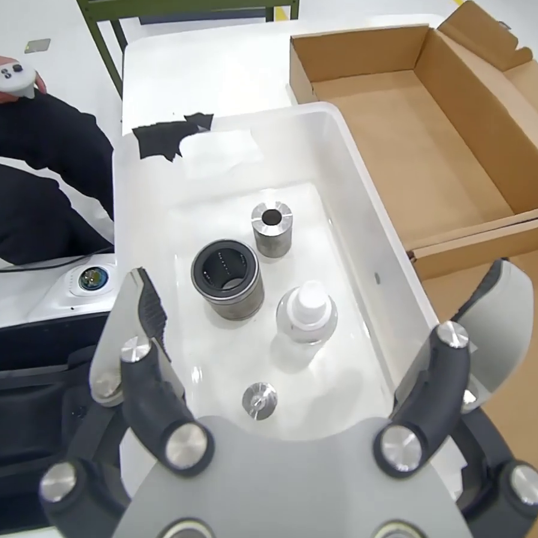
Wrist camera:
What's the depth to the grey tube? (in cm) Round it. Number only.
25
Quick check: the grey tube wider than 7 centimeters? Yes or no?
No
How long is the grey tube from one end to the other? (in cm) Round it. Number only.
5
